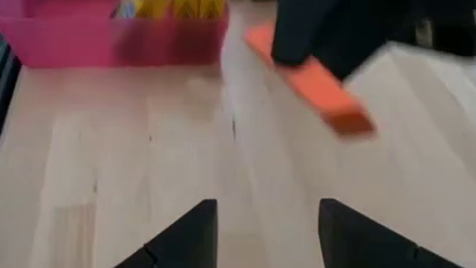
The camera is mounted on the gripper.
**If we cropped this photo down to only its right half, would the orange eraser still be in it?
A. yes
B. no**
A. yes

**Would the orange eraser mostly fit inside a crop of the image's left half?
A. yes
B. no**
B. no

